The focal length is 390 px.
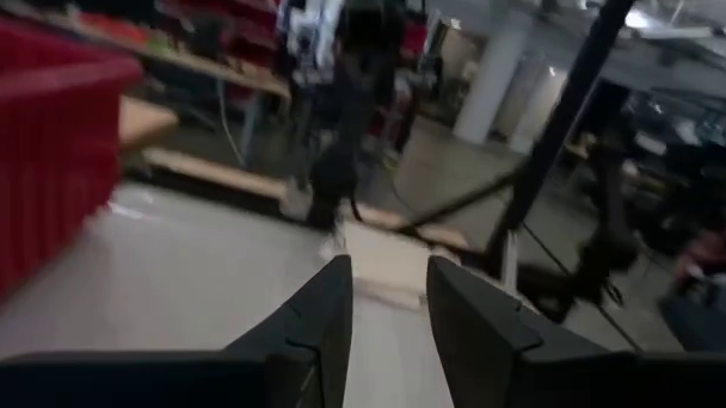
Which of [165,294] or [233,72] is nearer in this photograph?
[165,294]

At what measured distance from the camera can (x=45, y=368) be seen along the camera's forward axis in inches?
1.35

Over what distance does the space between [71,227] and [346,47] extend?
39.4cm

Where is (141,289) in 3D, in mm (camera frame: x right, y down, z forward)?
(-269, 104, 465)

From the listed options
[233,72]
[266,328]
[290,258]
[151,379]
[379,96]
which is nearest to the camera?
[151,379]

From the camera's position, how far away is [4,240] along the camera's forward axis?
1.184 feet

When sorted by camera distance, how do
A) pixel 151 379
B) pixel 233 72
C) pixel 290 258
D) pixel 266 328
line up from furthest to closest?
pixel 233 72
pixel 290 258
pixel 266 328
pixel 151 379

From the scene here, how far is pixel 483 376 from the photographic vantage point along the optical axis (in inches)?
2.79

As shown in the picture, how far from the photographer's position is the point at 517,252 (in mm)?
786

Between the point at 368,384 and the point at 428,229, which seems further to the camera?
the point at 428,229

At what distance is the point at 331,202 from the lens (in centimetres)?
74.6

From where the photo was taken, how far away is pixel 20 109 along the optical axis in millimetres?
330

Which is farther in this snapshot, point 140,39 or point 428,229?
point 140,39

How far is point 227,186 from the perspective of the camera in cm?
78.2

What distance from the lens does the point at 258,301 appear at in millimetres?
515

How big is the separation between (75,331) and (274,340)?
0.439m

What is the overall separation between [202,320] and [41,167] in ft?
0.750

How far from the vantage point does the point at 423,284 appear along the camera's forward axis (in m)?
0.649

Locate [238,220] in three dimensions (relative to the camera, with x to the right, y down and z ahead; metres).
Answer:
(-0.221, 0.029, 0.685)

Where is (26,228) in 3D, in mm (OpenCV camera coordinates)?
(-341, 25, 387)

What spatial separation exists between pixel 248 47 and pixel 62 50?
3.134m

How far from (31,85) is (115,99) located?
0.516ft

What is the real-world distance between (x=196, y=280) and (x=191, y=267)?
0.031 meters
